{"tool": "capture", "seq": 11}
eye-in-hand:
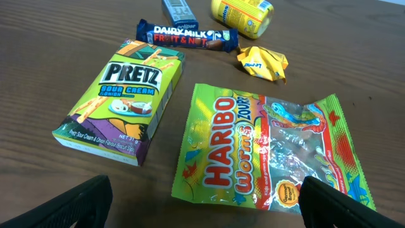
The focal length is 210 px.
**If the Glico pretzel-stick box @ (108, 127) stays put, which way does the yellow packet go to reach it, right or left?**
left

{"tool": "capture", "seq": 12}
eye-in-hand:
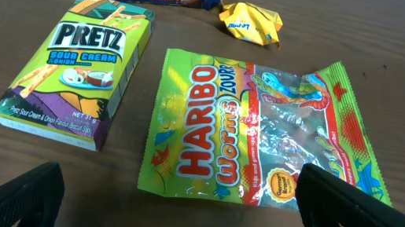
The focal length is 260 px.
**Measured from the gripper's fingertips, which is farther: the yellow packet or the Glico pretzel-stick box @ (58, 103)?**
the yellow packet

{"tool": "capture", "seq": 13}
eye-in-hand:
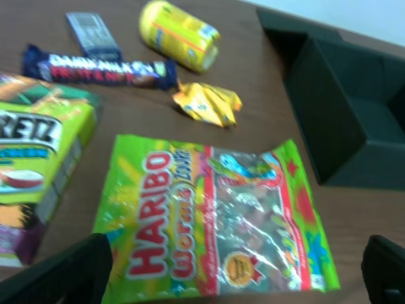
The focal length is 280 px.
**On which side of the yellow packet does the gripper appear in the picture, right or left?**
right

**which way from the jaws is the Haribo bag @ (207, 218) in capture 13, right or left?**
left

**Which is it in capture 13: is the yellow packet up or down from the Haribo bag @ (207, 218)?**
up

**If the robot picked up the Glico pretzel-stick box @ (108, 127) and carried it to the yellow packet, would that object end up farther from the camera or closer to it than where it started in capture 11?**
farther

